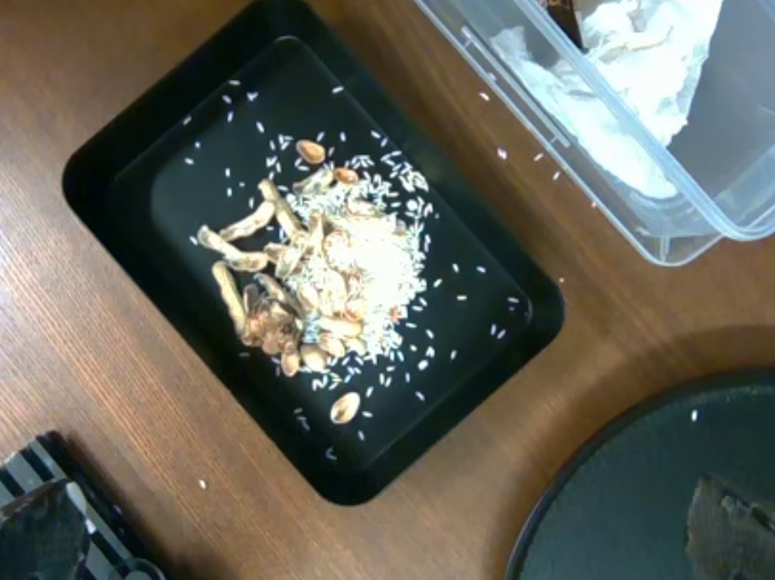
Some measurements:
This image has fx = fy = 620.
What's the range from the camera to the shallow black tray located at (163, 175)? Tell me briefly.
The shallow black tray located at (163, 175) is at a depth of 40.7cm.

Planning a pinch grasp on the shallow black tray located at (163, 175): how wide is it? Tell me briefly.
Edge to edge, the shallow black tray located at (163, 175) spans 27.7cm.

